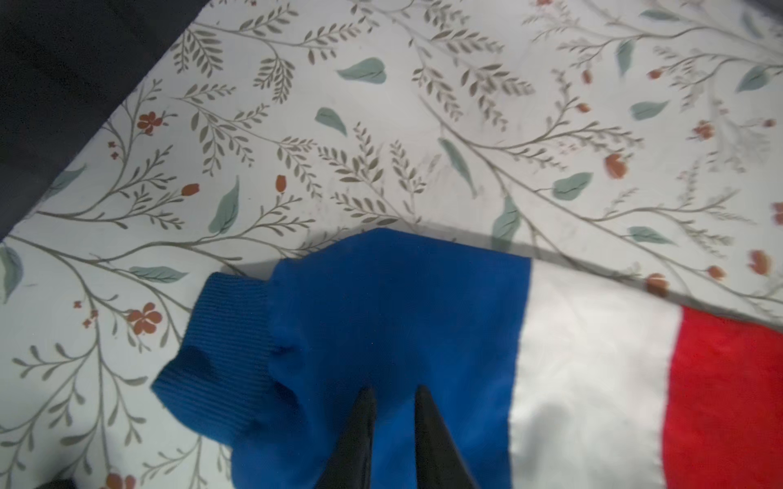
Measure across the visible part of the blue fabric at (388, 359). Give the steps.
True size ≈ 16.1 cm
Endpoints: (174, 359), (515, 359)
Size in pixels = 515 - 174 = 341 px
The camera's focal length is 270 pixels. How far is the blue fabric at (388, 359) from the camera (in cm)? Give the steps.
Depth = focal length × true size / size in pixels = 270 × 16.1 / 341 = 12.7 cm
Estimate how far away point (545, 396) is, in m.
0.15
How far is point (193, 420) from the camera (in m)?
0.11
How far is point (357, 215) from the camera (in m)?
0.16
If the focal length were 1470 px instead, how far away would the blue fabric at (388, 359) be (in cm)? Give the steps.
Depth = focal length × true size / size in pixels = 1470 × 16.1 / 341 = 69.4 cm
